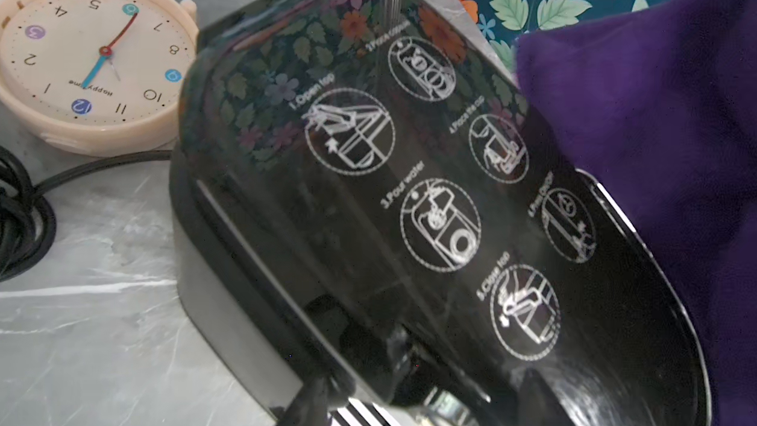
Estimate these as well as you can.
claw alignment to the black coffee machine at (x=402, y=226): 0.7 centimetres left and 2.7 centimetres up
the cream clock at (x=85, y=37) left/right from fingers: 23.9 centimetres left
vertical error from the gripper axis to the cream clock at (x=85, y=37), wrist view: 3.4 centimetres up
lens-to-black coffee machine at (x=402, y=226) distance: 10.4 centimetres
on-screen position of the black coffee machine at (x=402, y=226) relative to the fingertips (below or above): above
